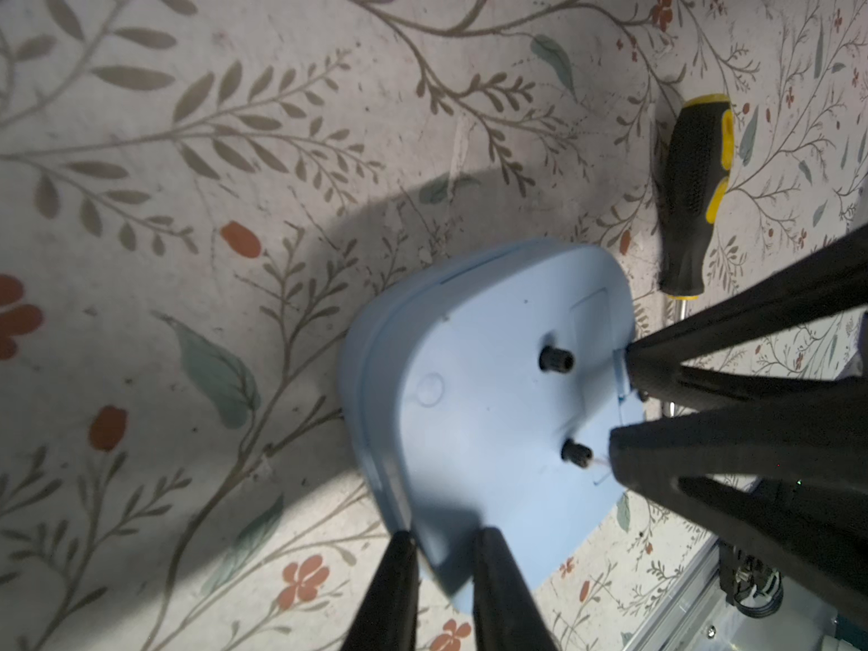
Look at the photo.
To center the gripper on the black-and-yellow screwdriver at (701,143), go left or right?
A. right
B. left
A.
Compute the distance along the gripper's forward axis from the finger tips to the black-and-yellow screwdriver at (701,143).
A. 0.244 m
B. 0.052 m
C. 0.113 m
C.
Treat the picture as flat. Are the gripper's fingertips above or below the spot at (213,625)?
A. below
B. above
B.
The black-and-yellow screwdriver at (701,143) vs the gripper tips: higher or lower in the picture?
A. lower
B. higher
B.
